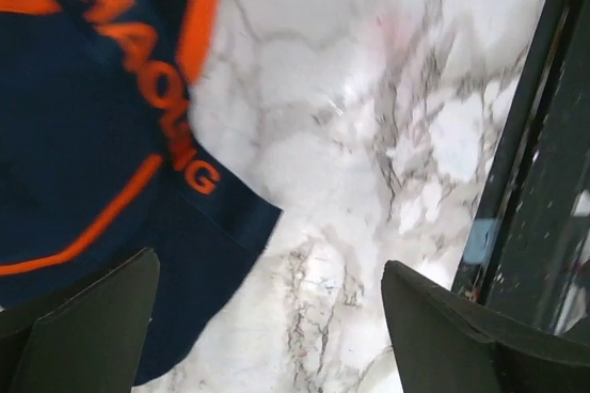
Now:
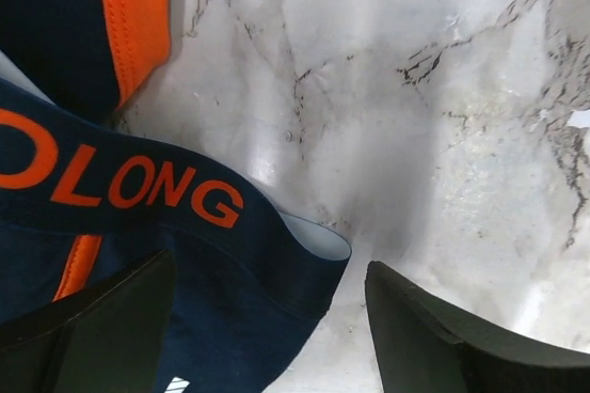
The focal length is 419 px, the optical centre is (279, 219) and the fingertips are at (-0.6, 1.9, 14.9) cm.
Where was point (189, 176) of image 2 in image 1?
[191, 154]
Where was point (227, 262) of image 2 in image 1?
[202, 216]
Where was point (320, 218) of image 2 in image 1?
[263, 194]
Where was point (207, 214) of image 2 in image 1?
[194, 182]
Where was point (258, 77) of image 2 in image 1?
[240, 106]
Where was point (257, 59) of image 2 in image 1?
[241, 97]
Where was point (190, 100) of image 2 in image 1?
[199, 112]
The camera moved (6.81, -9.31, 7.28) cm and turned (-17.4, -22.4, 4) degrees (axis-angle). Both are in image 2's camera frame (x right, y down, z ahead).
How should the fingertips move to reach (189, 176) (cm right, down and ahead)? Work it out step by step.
In image 1: (191, 154)
Lens distortion: small
With the camera's turn undone = (191, 154) rotated by (17.4, 22.4, -4) degrees = (348, 13)
Shift in y = 13 - 176 = -163 px
Pixels from centre = 13 - 219 = -206 px
Depth = (focal length * move down - pixels from centre * move ahead) / shift = (419 * (-9.31) - (-206) * 7.28) / (-163) = (-3900.89 - (-1499.68)) / (-163) = -2401.21 / (-163) = 14.7 cm
Right of the camera = (x - centre x) * depth / focal length = (189 - 279) * 14.7 / 419 = -3.2 cm
Down from the camera = (y - centre y) * depth / focal length = (176 - 219) * 14.7 / 419 = -1.5 cm
Offset = (right, down, depth) - fingertips = (-3.2, -1.5, 14.7) - (-0.6, 1.9, 14.9) = (-2.6, -3.4, -0.2) cm
Between the fingers? no
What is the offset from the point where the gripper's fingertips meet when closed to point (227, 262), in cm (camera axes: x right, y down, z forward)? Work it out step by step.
In image 1: (202, 216)
Lens distortion: small
With the camera's turn undone = (202, 216) rotated by (17.4, 22.4, -4) degrees = (365, 82)
Shift in y = 82 - 262 = -180 px
Pixels from centre = 82 - 219 = -137 px
Depth = (focal length * move down - pixels from centre * move ahead) / shift = (419 * (-9.31) - (-137) * 7.28) / (-180) = (-3900.89 - (-997.36)) / (-180) = -2903.53 / (-180) = 16.1 cm
Right of the camera = (x - centre x) * depth / focal length = (227 - 279) * 16.1 / 419 = -2.0 cm
Down from the camera = (y - centre y) * depth / focal length = (262 - 219) * 16.1 / 419 = 1.7 cm
Offset = (right, down, depth) - fingertips = (-2.0, 1.7, 16.1) - (-0.6, 1.9, 14.9) = (-1.4, -0.2, 1.2) cm
Between the fingers? maybe
